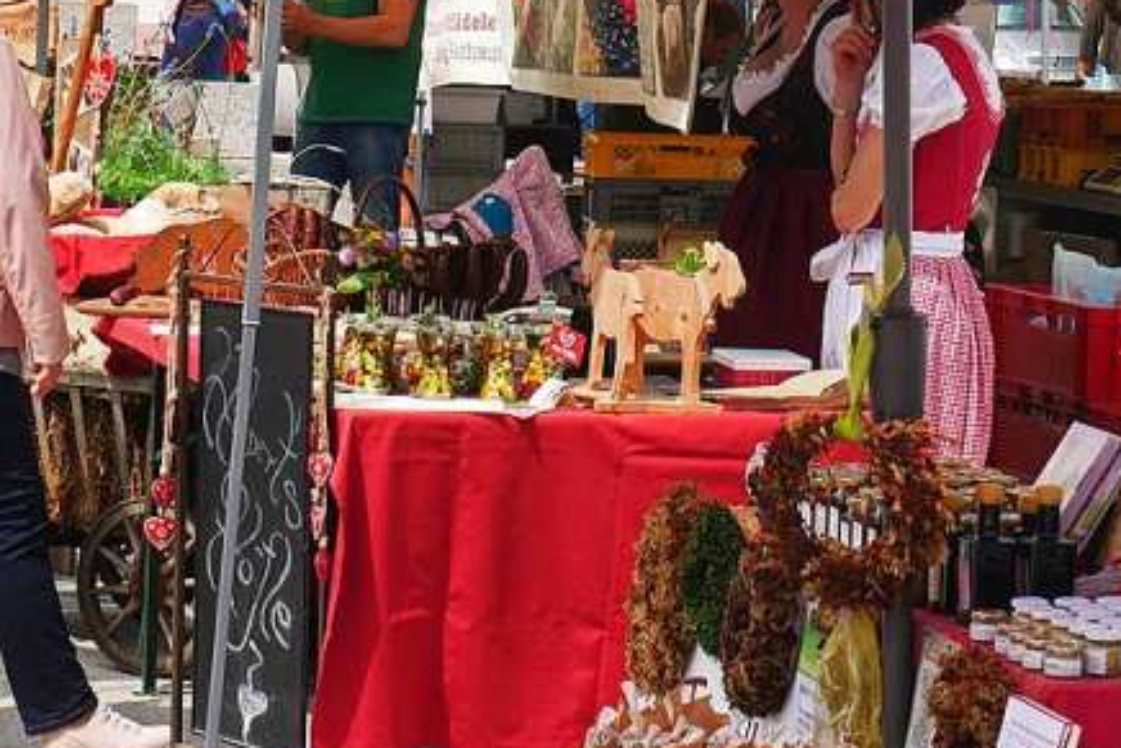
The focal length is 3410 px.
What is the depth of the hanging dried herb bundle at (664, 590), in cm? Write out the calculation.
Endpoints: (674, 486), (655, 695)
Real span ≈ 32.1 cm
Span in the image = sqrt((674 - 655)^2 + (695 - 486)^2) = 210 px
Depth = focal length * real span / span in the image = 3410 * 32.1 / 210 = 521.2 cm
